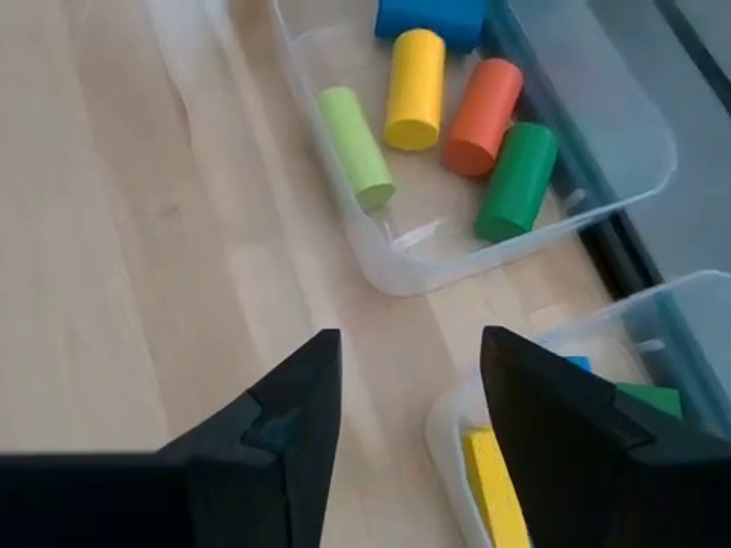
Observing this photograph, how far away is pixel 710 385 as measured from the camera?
23.9 centimetres

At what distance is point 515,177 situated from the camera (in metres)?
0.257

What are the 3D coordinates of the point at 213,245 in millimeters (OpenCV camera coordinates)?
(-80, -15, 262)

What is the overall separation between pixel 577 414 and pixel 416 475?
18.9 centimetres

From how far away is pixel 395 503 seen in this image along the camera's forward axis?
0.234 metres

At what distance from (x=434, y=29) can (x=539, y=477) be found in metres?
0.279

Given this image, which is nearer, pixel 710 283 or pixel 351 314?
pixel 710 283

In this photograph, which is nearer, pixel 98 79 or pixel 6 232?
pixel 6 232

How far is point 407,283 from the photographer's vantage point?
0.253 metres

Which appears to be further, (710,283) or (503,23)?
(503,23)

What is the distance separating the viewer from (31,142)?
0.879ft

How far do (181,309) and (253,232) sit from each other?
0.055 m

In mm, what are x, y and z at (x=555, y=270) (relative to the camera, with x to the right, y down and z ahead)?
(107, -2, 279)

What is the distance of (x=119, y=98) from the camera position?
11.11 inches

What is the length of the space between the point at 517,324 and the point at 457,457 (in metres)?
0.078

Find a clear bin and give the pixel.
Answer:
(605,183)

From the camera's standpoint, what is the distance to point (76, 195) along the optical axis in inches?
10.30

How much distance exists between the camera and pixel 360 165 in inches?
9.77
